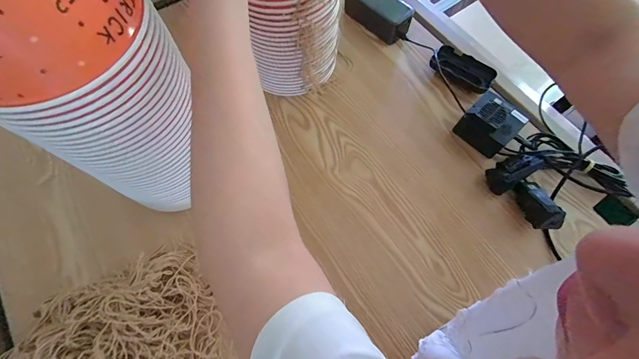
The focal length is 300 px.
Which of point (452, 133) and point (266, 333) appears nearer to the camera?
point (266, 333)

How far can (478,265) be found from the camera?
16.63 inches

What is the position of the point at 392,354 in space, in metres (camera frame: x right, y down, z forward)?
(0.093, 0.223, 0.380)

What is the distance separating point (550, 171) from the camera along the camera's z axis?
1.554ft

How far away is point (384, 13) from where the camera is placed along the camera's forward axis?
0.549m

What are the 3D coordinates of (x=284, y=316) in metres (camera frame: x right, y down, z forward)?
(-0.020, 0.079, 0.172)

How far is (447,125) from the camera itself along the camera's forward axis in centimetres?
50.7

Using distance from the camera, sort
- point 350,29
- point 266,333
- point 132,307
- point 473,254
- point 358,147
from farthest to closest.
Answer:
point 350,29, point 358,147, point 473,254, point 132,307, point 266,333

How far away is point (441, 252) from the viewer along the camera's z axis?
0.430m

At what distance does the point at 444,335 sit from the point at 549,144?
13.39 inches

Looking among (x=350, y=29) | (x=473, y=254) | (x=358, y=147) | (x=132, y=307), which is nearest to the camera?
(x=132, y=307)

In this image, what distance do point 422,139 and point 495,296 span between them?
0.882 ft

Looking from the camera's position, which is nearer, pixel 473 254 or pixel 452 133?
pixel 473 254

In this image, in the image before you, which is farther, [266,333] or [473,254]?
[473,254]

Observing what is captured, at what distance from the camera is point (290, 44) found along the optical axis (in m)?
0.419

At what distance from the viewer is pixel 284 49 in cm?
42.6

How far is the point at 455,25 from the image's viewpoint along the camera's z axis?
0.595 meters

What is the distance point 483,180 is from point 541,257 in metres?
0.130

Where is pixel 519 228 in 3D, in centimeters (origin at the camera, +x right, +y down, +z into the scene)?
(29.5, 7.2, 44.1)

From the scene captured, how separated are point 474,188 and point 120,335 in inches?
20.09

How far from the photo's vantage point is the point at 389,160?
482 mm

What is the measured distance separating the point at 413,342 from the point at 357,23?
0.553 m

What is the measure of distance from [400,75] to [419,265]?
1.102ft
